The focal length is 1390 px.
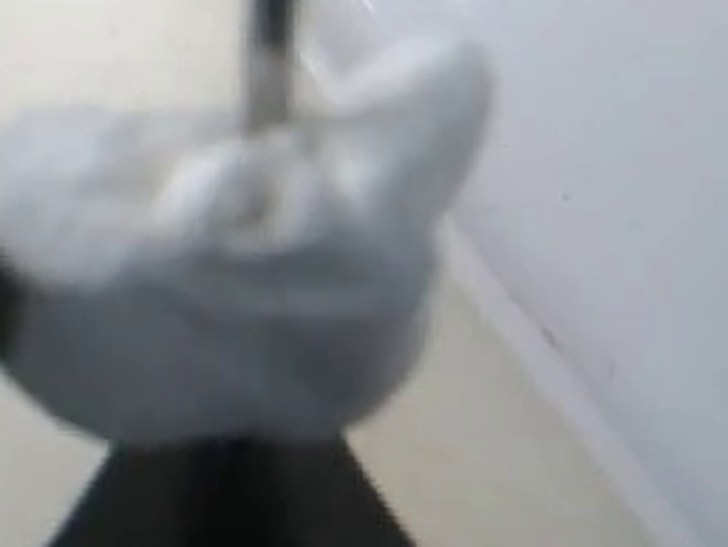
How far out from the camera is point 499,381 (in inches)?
11.69

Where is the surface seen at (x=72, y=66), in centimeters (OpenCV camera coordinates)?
(-7.2, -5.1, 33.8)

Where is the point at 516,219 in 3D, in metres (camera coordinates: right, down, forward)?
(0.032, -0.011, 0.297)

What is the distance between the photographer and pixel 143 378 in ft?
0.270

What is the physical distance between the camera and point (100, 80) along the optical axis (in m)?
0.335

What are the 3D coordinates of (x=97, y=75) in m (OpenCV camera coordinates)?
(-0.065, -0.048, 0.335)

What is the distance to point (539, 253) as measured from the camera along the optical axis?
295 millimetres

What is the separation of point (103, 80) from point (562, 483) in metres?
0.142

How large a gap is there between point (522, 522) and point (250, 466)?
0.655ft

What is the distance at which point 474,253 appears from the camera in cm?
29.9

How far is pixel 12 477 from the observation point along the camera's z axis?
33.3 cm

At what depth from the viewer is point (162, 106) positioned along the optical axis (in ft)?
1.070

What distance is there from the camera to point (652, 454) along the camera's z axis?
285mm

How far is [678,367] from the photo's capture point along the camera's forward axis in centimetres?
28.5
